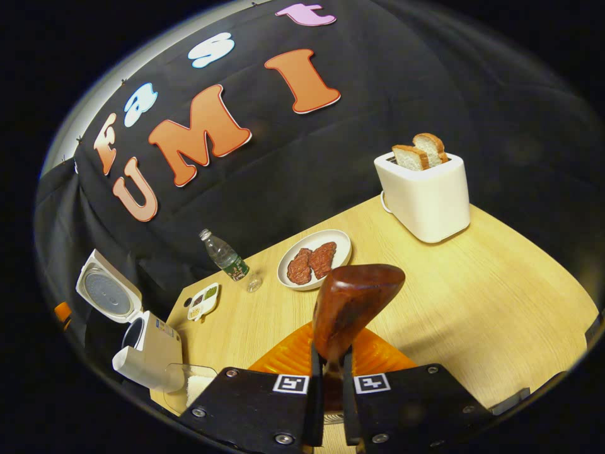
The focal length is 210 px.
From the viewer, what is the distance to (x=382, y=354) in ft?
0.27

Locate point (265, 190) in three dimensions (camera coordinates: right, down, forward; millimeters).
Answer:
(-112, -123, 594)

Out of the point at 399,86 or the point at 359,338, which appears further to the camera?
the point at 399,86

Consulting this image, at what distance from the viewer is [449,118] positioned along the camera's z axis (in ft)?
1.34

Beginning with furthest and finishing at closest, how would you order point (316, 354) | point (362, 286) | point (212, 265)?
point (212, 265), point (316, 354), point (362, 286)

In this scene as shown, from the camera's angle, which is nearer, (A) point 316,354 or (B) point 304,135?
(A) point 316,354

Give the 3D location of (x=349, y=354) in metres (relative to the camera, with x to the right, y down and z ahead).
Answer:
(0.022, 0.076, 0.085)

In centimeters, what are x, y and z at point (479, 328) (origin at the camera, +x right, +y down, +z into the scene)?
(26.7, 18.0, 18.4)

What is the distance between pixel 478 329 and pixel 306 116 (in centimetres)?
64.8

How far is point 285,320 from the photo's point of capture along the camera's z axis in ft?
1.36

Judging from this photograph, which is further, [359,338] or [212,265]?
[212,265]

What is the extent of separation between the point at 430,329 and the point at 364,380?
28.9 cm

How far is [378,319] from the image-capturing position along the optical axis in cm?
32.4

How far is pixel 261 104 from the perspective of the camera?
1.485 feet

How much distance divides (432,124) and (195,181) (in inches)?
29.63

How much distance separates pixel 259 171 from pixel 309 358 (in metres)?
0.56

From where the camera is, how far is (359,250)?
0.49m

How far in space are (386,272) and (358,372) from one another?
0.06 m

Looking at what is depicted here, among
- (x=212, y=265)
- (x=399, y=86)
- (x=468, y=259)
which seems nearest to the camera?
(x=468, y=259)

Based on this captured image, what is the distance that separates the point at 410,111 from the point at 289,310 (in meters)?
0.68

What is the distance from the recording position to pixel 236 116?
1.537 ft

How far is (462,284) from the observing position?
27.1cm

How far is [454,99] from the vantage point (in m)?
0.37
